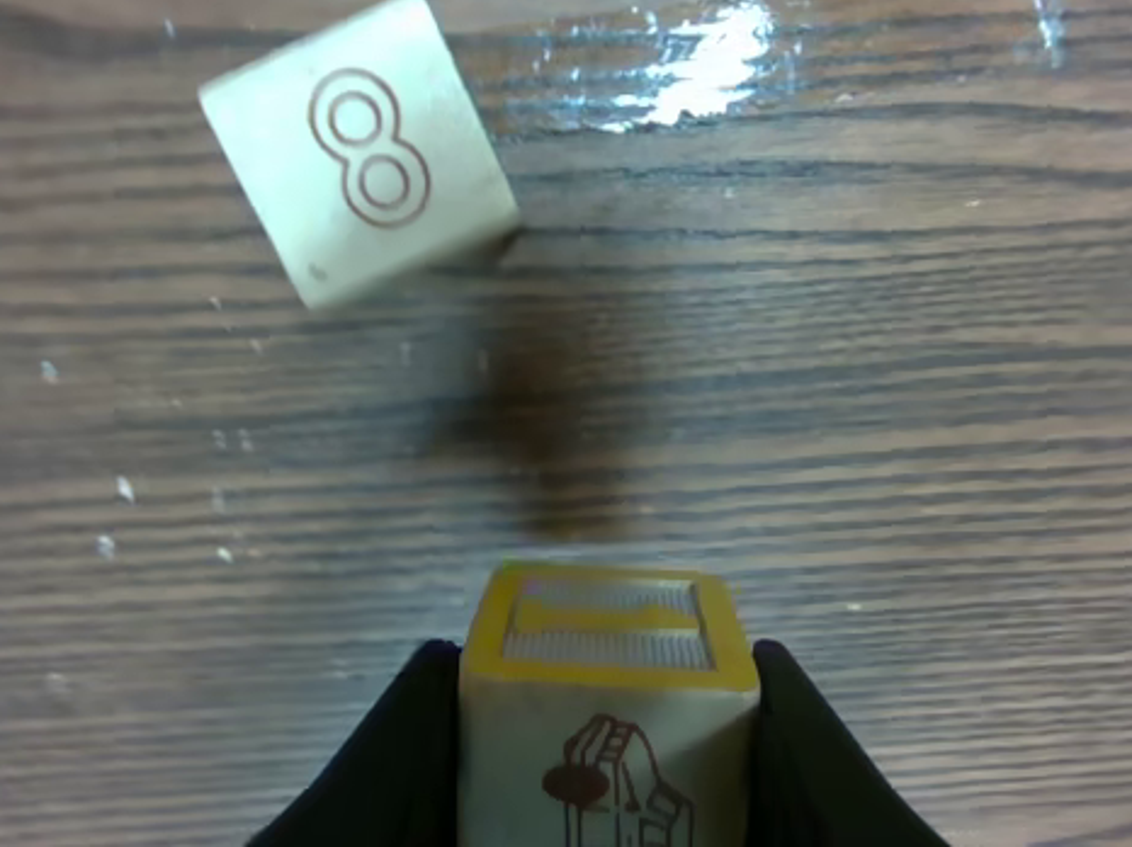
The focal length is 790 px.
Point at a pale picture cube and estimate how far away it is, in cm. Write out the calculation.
Pixel: (610, 678)
Edges: (460, 705), (756, 705)
Apparent size = 756 − 460 = 296 px
True size ≈ 2.9 cm
Distance from the camera = focal length × true size / apparent size = 790 × 2.9 / 296 = 7.7 cm
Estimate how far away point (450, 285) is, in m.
0.130
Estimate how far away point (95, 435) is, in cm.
13.2
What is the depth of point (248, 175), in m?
0.096
